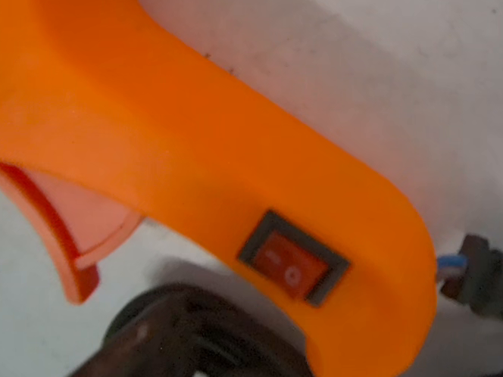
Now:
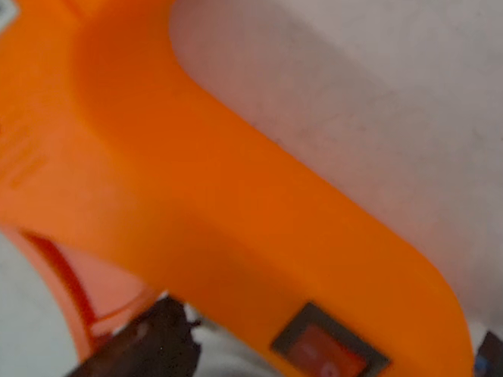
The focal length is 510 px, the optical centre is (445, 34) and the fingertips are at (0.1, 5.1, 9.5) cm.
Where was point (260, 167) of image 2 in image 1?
[218, 91]
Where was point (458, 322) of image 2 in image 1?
[418, 229]
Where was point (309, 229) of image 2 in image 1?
[267, 145]
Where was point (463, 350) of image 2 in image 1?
[424, 255]
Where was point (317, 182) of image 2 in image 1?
[278, 107]
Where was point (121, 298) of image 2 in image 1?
[101, 232]
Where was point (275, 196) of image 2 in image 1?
[233, 116]
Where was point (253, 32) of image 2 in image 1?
out of view
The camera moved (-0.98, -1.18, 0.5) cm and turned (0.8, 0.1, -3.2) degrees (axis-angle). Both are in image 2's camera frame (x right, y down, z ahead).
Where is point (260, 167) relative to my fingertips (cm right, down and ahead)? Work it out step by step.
In image 1: (218, 91)
Lens distortion: small
With the camera's turn undone = (218, 91) rotated by (-0.8, -0.1, 3.2) degrees = (214, 85)
Parallax in y = 85 − 167 = -82 px
Pixels from centre = 85 − 34 = 51 px
Depth = (focal length × move down − pixels from centre × move ahead) / parallax = (510 × (-1.18) − 51 × 0.5) / (-82) = (-601.8 − 25.5) / (-82) = -627.3 / (-82) = 7.6 cm
Right of the camera = (x − centre x) × depth / focal length = (260 − 445) × 7.6 / 510 = -2.8 cm
Down from the camera = (y − centre y) × depth / focal length = (167 − 34) × 7.6 / 510 = 2.0 cm
Offset = (right, down, depth) − fingertips = (-2.8, 2.0, 7.6) − (0.1, 5.1, 9.5) = (-2.9, -3.1, -1.9) cm
Would closing now pinch that exact spot? no
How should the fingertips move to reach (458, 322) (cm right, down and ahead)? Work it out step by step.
In image 1: (418, 229)
Lens distortion: small
With the camera's turn undone = (418, 229) rotated by (-0.8, -0.1, 3.2) degrees = (406, 235)
Parallax in y = 235 − 322 = -87 px
Pixels from centre = 235 − 34 = 201 px
Depth = (focal length × move down − pixels from centre × move ahead) / parallax = (510 × (-1.18) − 201 × 0.5) / (-87) = (-601.8 − 100.5) / (-87) = -702.3 / (-87) = 8.1 cm
Right of the camera ≈ 0.2 cm
Down from the camera ≈ 4.3 cm
Offset = (right, down, depth) − fingertips = (0.2, 4.3, 8.1) − (0.1, 5.1, 9.5) = (0.1, -0.8, -1.4) cm
Would closing now pinch that exact spot? maybe
